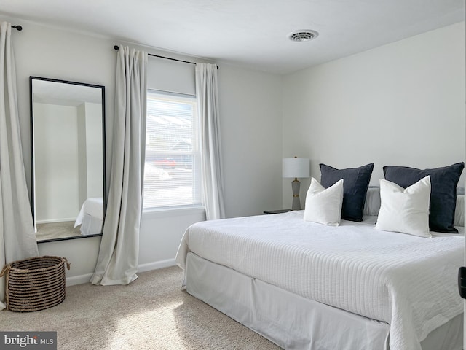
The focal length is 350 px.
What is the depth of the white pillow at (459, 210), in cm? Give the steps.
Edges: (459, 195), (459, 226)
Physical size ≈ 24.8 cm
Size in pixels = 226 − 195 = 31 px
Depth = focal length × physical size ÷ size in pixels = 350 × 24.8 ÷ 31 = 280.0 cm
